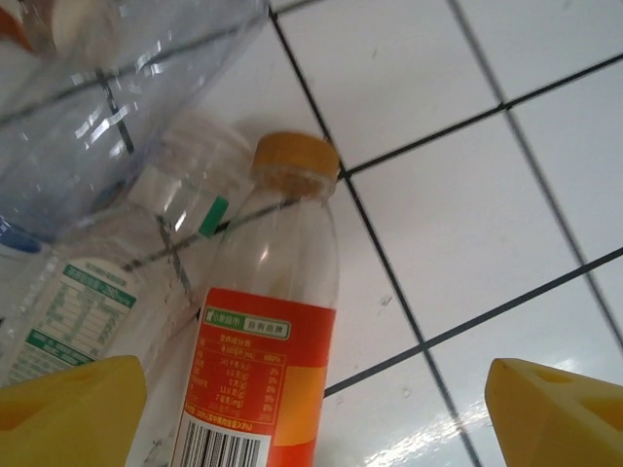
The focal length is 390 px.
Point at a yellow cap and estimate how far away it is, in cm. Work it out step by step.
Location: (304, 151)
Opposite edges: (257, 146), (338, 160)
Span in pixels = sqrt((338 - 257)**2 + (160 - 146)**2) = 82 px
Actual span ~ 3.8 cm
Depth = focal length * actual span / span in pixels = 390 * 3.8 / 82 = 18.1 cm
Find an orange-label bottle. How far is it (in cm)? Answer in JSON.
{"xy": [256, 383], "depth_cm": 13.8}
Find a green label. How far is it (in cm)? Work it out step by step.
Location: (230, 320)
Opposite edges: (204, 315), (289, 331)
Span in pixels = sqrt((289 - 204)**2 + (331 - 315)**2) = 86 px
Actual span ~ 3.5 cm
Depth = focal length * actual span / span in pixels = 390 * 3.5 / 86 = 15.9 cm
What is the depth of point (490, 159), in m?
0.212
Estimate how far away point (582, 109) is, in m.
0.217
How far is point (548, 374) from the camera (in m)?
0.081
